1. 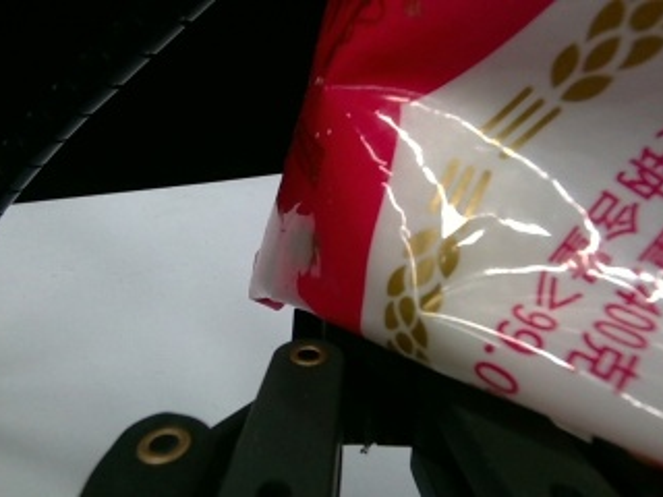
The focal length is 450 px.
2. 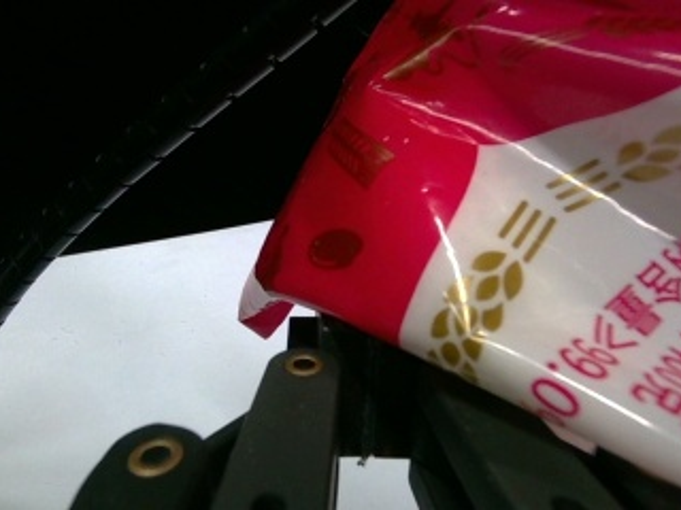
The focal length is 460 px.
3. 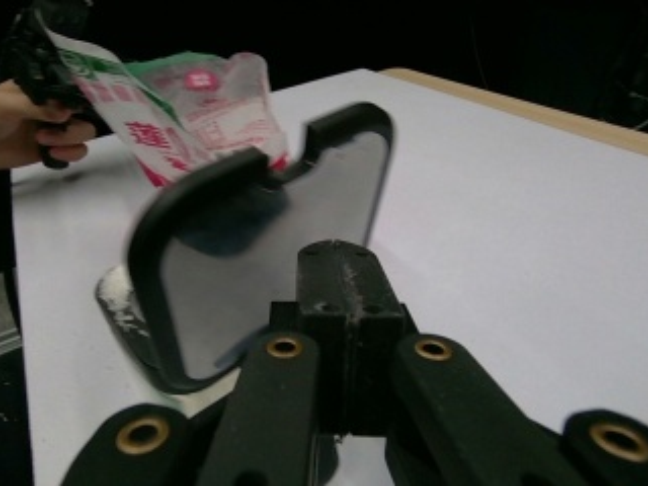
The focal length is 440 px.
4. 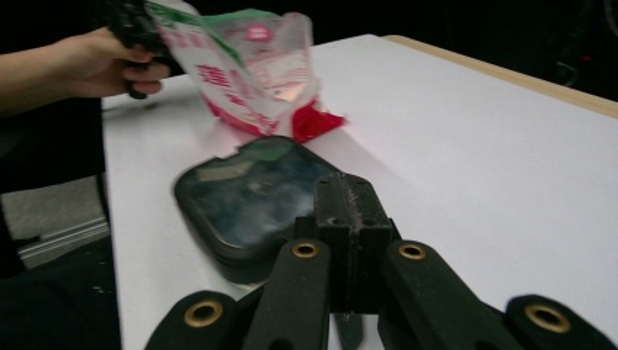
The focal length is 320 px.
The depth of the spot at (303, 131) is 338 millimeters.
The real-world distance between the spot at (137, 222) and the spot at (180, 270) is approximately 73 millimeters.
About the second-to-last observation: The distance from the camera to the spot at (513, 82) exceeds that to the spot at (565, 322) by 1197 millimeters.
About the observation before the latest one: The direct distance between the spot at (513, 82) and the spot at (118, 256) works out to 1452 millimeters.
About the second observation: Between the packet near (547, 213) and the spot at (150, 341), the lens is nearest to the packet near (547, 213).
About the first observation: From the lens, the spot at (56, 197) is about 396 millimeters away.
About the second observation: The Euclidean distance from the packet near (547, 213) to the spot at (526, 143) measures 10 millimeters.
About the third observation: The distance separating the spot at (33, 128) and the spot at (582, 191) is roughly 469 millimeters.
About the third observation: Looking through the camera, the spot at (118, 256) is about 329 millimeters away.
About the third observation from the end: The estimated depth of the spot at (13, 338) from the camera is 284 millimeters.
